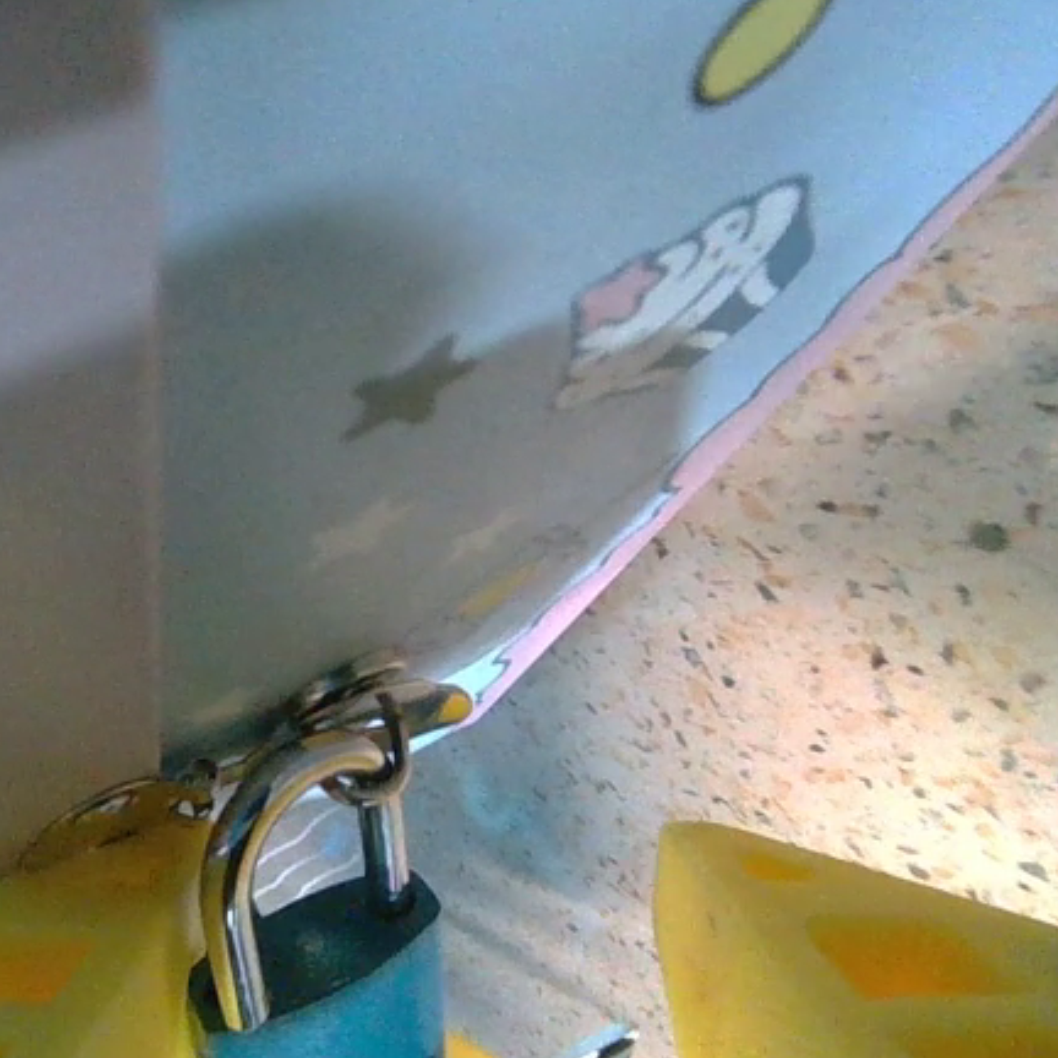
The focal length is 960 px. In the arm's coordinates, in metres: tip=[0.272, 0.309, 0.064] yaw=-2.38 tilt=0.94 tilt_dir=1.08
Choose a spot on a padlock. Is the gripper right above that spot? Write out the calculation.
Padlock: at (331, 1002)
Going straight down, the gripper lands at: (789, 615)
Offset right in the picture ≈ 0.003 m
Offset up in the picture ≈ -0.003 m
Picture right, in the arm's axes = (cos(yaw), sin(yaw)) = (cos(-2.38), sin(-2.38)) = (-0.724, -0.690)
Picture up, in the arm's axes = (-sin(yaw), cos(yaw)) = (0.690, -0.724)
Move = offset right × picture right + offset up × picture up = 0.003 × (-0.724, -0.690) + (-0.003) × (0.690, -0.724) = (-0.004, 0.000) m
Goal = tip + move = (0.272, 0.309) + (-0.004, 0.000) = (0.268, 0.309) m
Length of the move = √((-0.004)² + 0.000²) = 0.004 m
Lined up (within 0.02 m)? 0.004 < 0.02, so yes
